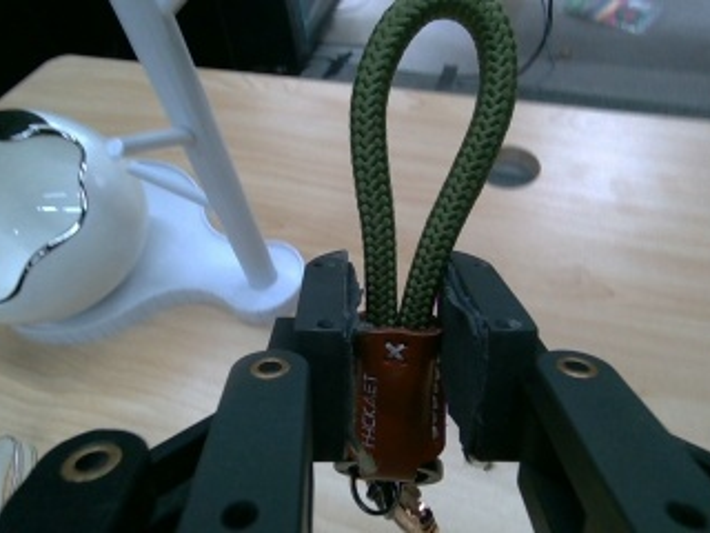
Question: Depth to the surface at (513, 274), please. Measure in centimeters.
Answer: 31.5cm from the camera.

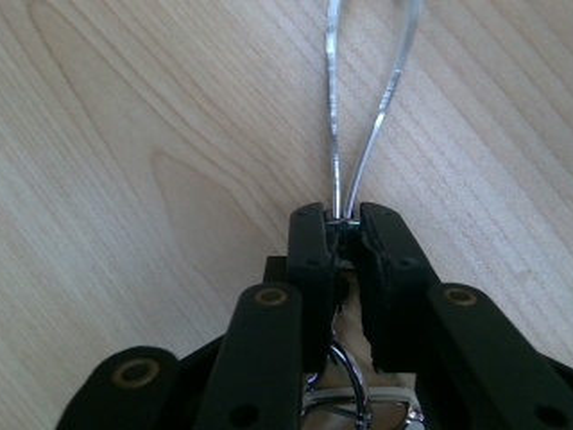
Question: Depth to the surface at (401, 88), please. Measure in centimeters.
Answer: 10.6cm from the camera.

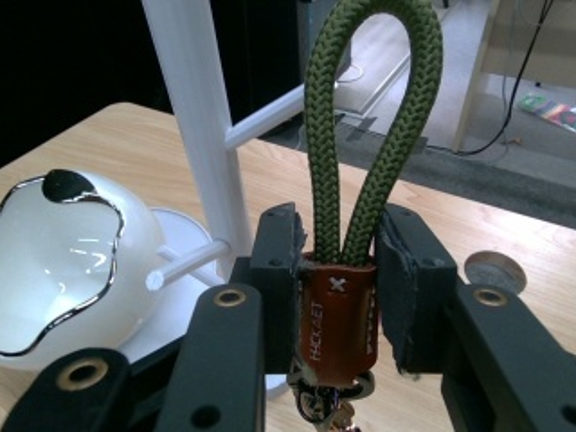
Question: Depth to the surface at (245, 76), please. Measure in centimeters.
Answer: 136.2cm from the camera.

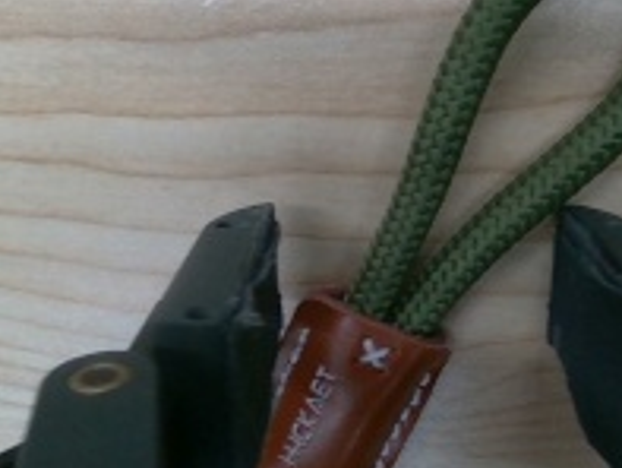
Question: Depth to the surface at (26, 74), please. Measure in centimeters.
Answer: 11.3cm from the camera.

